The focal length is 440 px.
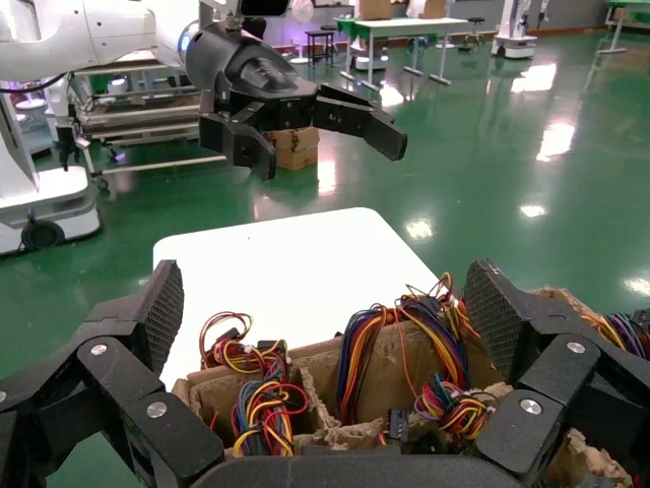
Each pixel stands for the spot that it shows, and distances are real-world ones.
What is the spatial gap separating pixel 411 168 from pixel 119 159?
1.95 metres

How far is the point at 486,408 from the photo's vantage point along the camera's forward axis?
13.48 inches

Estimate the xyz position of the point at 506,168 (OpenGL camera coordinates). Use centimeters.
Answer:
(110.2, 46.2, -279.0)

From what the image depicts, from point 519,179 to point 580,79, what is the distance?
2570 millimetres

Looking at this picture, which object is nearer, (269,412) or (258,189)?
(269,412)

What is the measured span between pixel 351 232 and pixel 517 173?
2.06 m

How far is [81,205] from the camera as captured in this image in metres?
2.01

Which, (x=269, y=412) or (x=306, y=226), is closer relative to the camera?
(x=269, y=412)

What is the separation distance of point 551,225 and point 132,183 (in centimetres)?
234.6

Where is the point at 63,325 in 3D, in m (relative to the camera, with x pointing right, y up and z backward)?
(-0.985, -0.308, -1.590)

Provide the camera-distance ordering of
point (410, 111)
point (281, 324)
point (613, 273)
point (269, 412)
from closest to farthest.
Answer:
point (269, 412), point (281, 324), point (613, 273), point (410, 111)

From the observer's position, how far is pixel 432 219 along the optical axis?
7.528 ft

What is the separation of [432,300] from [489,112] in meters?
3.65

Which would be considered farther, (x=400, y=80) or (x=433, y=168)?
(x=400, y=80)

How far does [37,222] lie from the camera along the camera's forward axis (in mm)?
1901

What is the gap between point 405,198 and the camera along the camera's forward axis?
2.48 m

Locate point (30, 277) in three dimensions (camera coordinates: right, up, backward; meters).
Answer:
(-1.277, -0.143, -1.825)

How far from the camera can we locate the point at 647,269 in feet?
6.34

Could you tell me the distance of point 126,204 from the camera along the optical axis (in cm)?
242.2

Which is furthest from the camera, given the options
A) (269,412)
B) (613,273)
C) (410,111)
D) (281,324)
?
(410,111)

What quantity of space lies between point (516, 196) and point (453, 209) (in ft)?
1.32

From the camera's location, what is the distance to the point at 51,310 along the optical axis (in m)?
1.66

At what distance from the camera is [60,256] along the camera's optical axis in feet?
6.43
